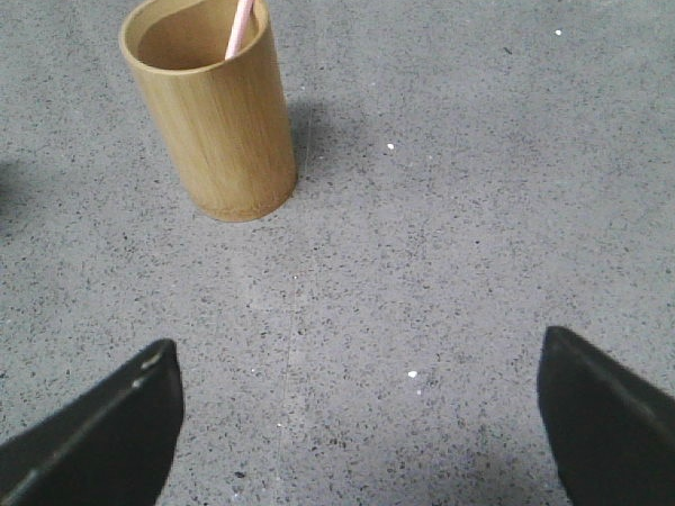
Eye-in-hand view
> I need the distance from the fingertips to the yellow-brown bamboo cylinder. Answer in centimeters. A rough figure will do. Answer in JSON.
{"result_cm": 22}
